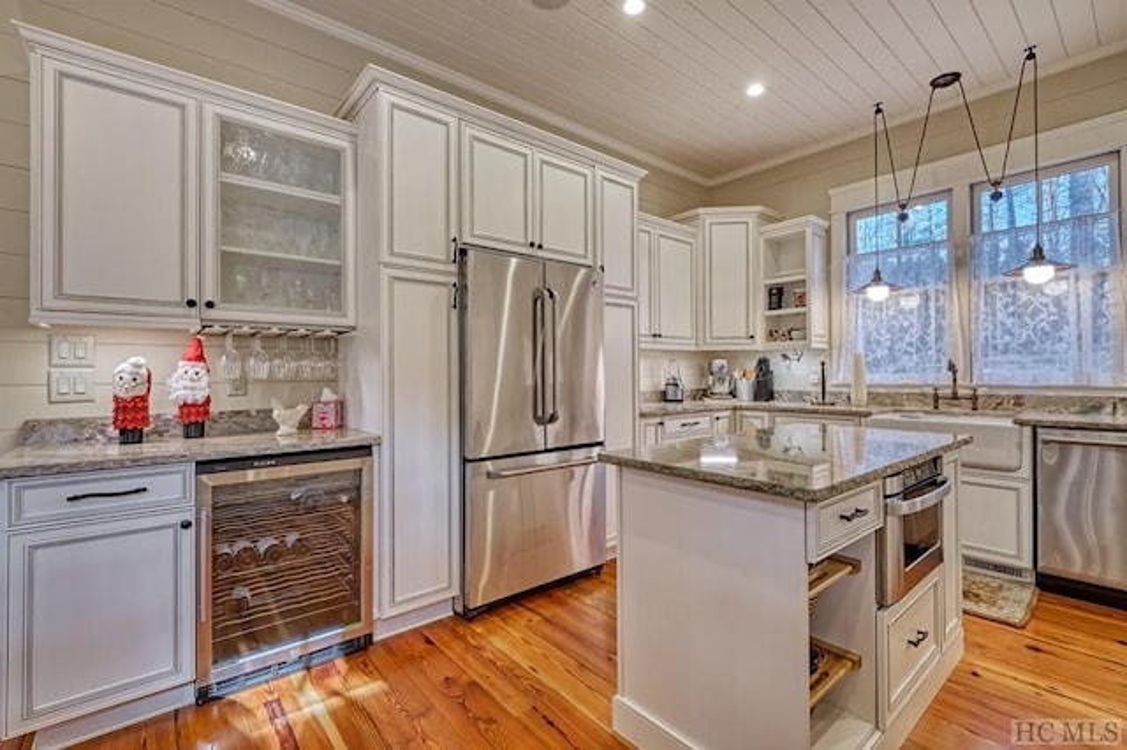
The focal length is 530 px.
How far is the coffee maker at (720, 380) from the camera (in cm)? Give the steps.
Edges: (722, 358), (722, 396)
True size ≈ 35.8 cm
Apparent size = 396 - 358 = 38 px
Distance from the camera = focal length × true size / apparent size = 530 × 35.8 / 38 = 499.3 cm
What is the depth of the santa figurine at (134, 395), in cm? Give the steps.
Edges: (132, 356), (131, 444)
True size ≈ 35.6 cm
Apparent size = √((132 - 131)² + (444 - 356)²) = 88 px
Distance from the camera = focal length × true size / apparent size = 530 × 35.6 / 88 = 214.4 cm
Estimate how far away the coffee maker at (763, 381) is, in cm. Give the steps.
Edges: (764, 355), (763, 401)
True size ≈ 41.3 cm
Apparent size = √((764 - 763)² + (401 - 355)²) = 46 px
Distance from the camera = focal length × true size / apparent size = 530 × 41.3 / 46 = 475.8 cm
